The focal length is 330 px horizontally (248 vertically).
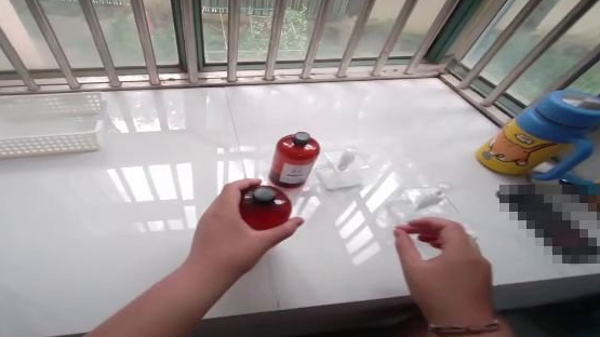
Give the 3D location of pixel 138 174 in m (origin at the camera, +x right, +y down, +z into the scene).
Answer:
(-0.630, 0.037, 1.216)

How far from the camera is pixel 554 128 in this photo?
2.066 ft

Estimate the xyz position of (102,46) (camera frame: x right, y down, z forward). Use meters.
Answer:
(-0.431, -0.354, 0.641)

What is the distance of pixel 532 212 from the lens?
2.352 ft

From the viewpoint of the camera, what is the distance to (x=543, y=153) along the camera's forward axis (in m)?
0.688

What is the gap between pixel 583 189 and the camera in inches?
29.19

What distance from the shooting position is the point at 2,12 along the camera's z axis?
1.492 metres

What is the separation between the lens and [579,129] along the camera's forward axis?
0.620 metres

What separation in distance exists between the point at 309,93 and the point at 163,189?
83.0 cm

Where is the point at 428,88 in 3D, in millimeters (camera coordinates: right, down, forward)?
(334, -287, 959)

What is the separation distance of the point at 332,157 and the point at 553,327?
104.4 centimetres

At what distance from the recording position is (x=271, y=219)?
399 mm

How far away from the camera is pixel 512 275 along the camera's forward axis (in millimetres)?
695

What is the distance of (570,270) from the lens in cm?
62.0
